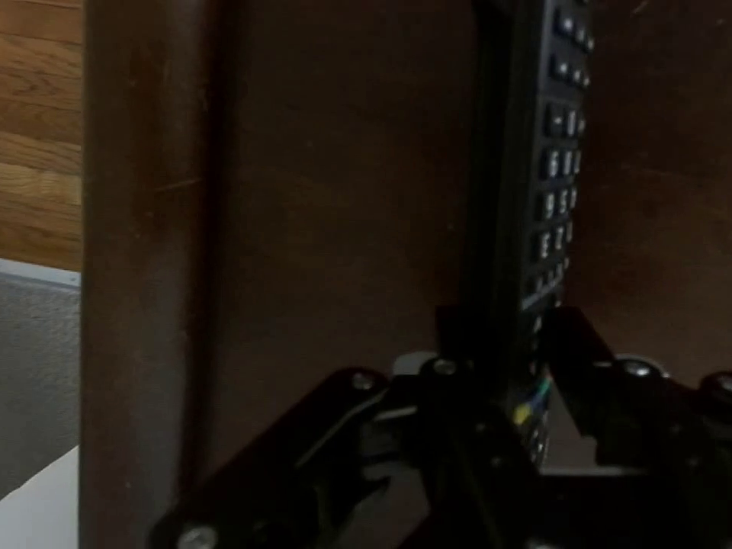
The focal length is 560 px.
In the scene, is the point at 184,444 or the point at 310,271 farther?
the point at 184,444

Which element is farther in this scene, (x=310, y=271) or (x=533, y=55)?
(x=310, y=271)

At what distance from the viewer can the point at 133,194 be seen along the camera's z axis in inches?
7.43

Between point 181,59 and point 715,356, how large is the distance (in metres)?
0.201

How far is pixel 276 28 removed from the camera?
19.0 centimetres

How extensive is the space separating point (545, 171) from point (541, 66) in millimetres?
25

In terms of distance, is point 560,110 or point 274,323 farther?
point 274,323

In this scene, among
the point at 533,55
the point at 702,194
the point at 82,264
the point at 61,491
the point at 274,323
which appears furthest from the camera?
the point at 61,491

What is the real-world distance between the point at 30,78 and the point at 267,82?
1.041m

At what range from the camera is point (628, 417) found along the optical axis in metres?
0.101

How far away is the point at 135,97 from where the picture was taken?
0.588 feet

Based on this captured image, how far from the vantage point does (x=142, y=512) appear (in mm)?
230

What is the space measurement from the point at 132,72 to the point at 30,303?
1.122 metres

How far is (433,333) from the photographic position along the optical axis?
0.668ft

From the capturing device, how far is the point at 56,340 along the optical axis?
113.8 cm

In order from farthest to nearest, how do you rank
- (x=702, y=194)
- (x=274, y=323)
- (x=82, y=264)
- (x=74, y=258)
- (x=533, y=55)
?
(x=74, y=258)
(x=274, y=323)
(x=82, y=264)
(x=702, y=194)
(x=533, y=55)

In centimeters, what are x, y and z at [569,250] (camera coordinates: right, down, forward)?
(6.9, -0.8, 18.5)

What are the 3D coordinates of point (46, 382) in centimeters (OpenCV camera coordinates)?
(-64.0, 21.7, 116.7)

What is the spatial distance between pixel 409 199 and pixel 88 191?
0.105m

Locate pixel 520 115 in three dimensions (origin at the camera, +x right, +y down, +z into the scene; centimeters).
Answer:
(3.7, -3.8, 13.2)

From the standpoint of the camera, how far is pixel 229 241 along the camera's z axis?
214mm

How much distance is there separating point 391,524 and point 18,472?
51.06 inches

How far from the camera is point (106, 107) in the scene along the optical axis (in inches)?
7.04
